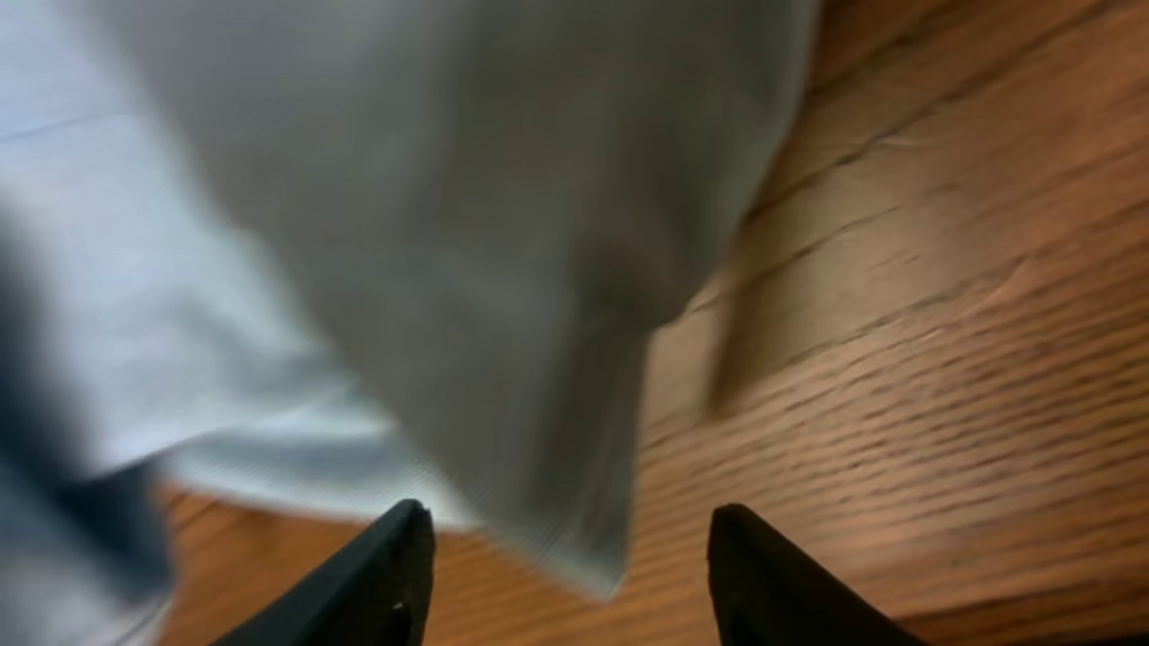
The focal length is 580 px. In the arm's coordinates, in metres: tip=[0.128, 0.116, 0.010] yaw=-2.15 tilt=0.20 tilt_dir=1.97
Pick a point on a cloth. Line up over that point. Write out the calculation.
Cloth: at (372, 209)
Spot straight below the gripper: (582, 435)
Gap right in the image: about -0.031 m
Gap up in the image: about 0.048 m
Image right, in the arm's axes = (cos(yaw), sin(yaw)) = (cos(-2.15), sin(-2.15)) = (-0.547, -0.837)
Image up, in the arm's axes = (-sin(yaw), cos(yaw)) = (0.837, -0.547)
Move = gap right * image right + gap up * image up = -0.031 * (-0.547, -0.837) + 0.048 * (0.837, -0.547) = (0.057, 0.000) m
New position = tip + move = (0.128, 0.116) + (0.057, 0.000) = (0.185, 0.116) m
Distance to move = sqrt(0.057^2 + 0.000^2) = 0.057 m
Lined up before the move (within 0.02 m)? 0.057 >= 0.02, so no
